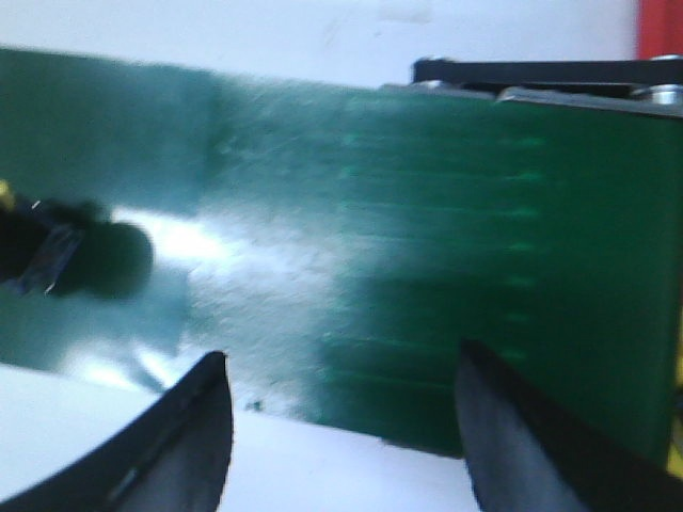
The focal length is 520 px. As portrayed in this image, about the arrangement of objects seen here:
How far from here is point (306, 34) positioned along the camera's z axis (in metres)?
0.307

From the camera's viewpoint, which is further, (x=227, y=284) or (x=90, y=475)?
(x=227, y=284)

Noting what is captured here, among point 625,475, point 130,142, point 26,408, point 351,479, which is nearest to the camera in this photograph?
point 625,475

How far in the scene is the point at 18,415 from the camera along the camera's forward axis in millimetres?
304

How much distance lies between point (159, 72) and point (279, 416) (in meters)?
0.159

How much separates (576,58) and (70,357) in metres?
0.295

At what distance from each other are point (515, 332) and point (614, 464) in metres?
0.149

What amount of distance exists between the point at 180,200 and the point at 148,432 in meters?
0.162

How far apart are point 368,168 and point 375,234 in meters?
0.028

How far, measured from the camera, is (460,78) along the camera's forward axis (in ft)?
0.808

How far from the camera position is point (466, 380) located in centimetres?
10.5

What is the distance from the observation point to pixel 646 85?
218 millimetres

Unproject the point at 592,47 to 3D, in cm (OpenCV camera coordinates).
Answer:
(14.0, -10.8, 29.0)

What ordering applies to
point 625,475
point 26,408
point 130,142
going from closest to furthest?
1. point 625,475
2. point 130,142
3. point 26,408

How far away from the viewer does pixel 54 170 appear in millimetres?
237

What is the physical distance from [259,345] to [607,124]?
0.556 feet

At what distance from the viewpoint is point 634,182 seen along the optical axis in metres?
0.213

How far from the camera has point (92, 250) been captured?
0.762 ft

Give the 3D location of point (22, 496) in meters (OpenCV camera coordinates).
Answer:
(-0.039, 0.032, 0.066)

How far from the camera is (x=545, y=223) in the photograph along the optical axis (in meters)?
0.215

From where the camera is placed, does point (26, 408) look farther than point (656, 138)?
Yes

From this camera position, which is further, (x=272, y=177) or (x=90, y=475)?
(x=272, y=177)

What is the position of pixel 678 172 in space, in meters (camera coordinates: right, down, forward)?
(0.137, -0.029, 0.213)
